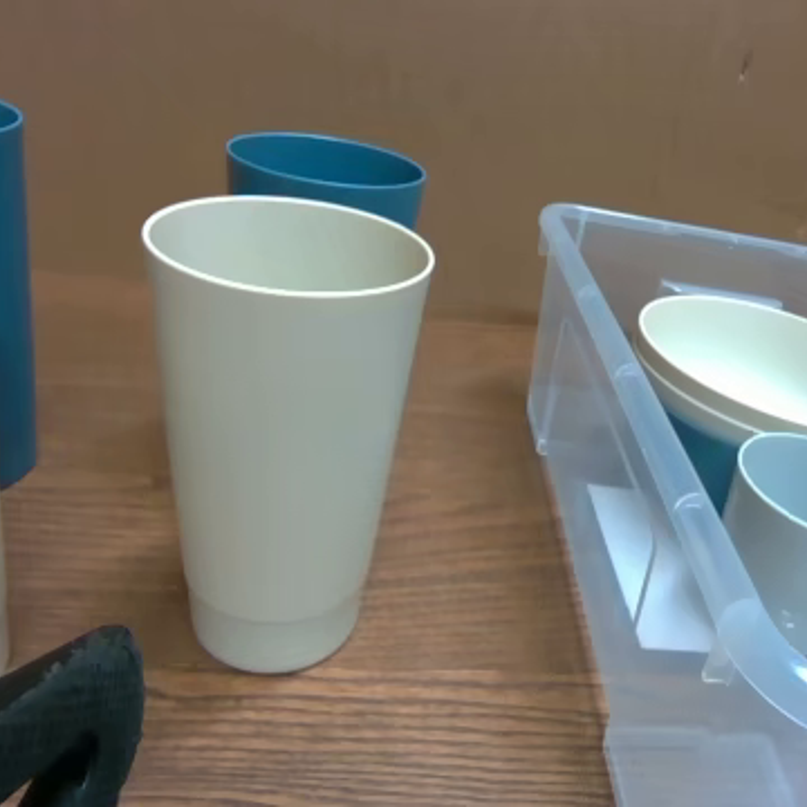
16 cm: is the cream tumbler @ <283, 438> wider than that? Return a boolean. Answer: false
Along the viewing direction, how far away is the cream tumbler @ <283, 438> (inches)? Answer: In this image, the depth of the cream tumbler @ <283, 438> is roughly 8.7 in.
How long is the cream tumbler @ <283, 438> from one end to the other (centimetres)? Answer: The overall length of the cream tumbler @ <283, 438> works out to 17.8 cm.
